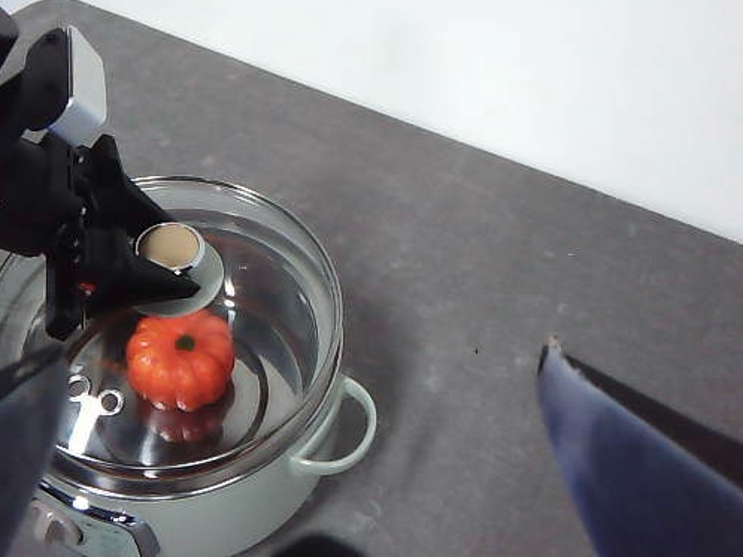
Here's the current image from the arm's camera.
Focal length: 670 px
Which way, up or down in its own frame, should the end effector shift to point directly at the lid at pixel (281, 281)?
For pointing at the lid at pixel (281, 281), the required vertical shift in the gripper's own frame is down.
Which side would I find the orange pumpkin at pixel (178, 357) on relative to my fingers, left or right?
The orange pumpkin at pixel (178, 357)? left.
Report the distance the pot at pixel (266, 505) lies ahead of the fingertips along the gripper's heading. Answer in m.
About 0.229 m, forward only.
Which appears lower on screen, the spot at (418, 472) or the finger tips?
In the photo, the spot at (418, 472) appears lower than the finger tips.
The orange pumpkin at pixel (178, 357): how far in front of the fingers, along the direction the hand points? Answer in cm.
Roughly 30.2 cm.
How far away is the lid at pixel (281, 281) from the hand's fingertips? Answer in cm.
The fingertips are 39.9 cm from the lid at pixel (281, 281).
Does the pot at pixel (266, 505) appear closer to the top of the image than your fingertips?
No.
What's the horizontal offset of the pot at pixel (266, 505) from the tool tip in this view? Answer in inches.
It's 1.0 in to the left.
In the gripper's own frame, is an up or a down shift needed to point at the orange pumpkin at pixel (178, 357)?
In the gripper frame, pointing straight at the orange pumpkin at pixel (178, 357) requires the gripper to move down.
